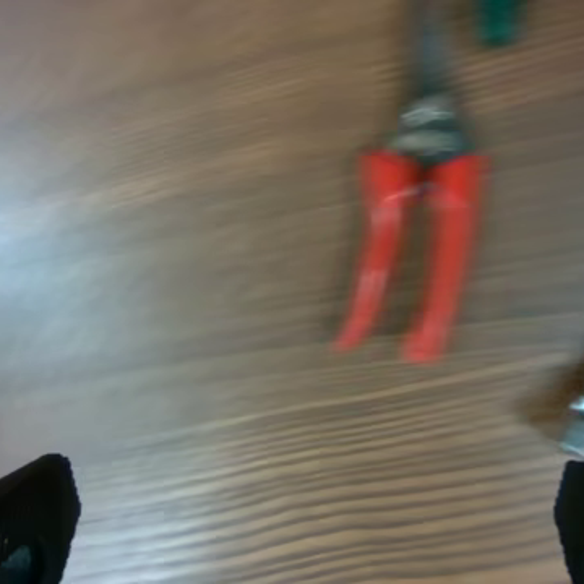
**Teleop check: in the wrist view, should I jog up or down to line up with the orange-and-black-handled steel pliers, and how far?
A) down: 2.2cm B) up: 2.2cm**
B

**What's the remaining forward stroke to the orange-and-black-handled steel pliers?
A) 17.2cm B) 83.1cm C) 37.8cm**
A

